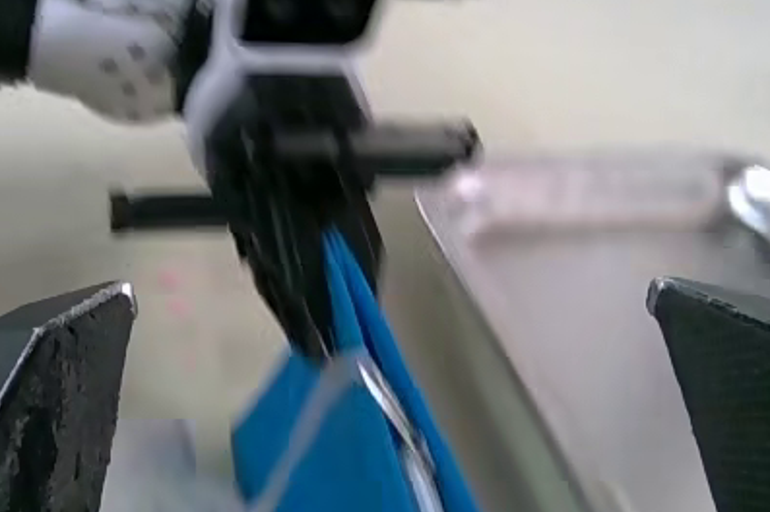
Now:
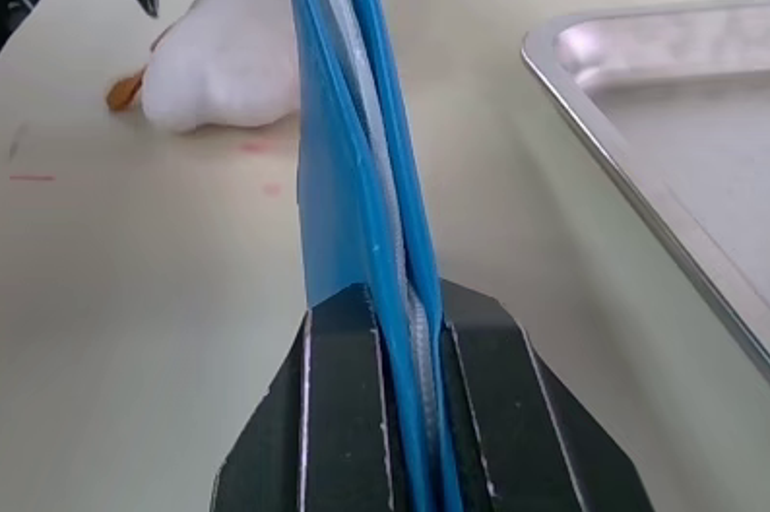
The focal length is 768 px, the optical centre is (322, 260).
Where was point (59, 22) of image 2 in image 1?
out of view
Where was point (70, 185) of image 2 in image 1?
out of view
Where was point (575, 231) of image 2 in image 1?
[458, 384]
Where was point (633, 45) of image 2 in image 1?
[512, 193]
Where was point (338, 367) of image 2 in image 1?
on the gripper
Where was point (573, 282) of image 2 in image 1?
[456, 439]
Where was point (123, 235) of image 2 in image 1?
hidden
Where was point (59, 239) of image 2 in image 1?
out of view
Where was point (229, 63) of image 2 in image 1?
hidden
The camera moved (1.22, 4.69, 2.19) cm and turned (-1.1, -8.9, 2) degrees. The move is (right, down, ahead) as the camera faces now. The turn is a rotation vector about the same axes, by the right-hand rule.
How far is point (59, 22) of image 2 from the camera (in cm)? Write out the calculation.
In image 1: out of view, so can't triangulate
Depth by eye ≈ 39.9 cm
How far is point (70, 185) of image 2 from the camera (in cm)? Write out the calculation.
In image 1: out of view, so can't triangulate
Depth by eye ≈ 28.0 cm
